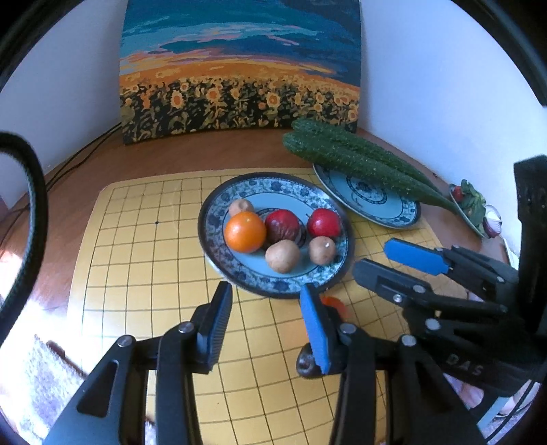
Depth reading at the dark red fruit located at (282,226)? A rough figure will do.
Around 0.17m.
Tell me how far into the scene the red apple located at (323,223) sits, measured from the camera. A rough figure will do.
Looks like 0.17m.
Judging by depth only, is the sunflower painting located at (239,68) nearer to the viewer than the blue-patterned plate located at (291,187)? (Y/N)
N.
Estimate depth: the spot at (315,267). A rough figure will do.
Depth: 0.17m.
